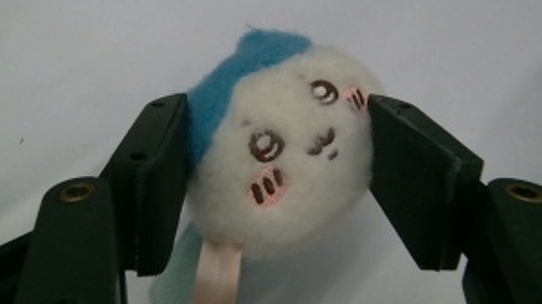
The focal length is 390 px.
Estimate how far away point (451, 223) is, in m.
0.072
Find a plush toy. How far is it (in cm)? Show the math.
Pixel: (280, 141)
Edges: (190, 166), (356, 198)
Apparent size = sqrt((356 - 190)^2 + (198 - 166)^2) = 169 px
Actual size ≈ 4.0 cm
Distance = focal length * actual size / apparent size = 390 * 4.0 / 169 = 9.2 cm
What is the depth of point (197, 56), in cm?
17.5
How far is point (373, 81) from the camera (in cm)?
9.8
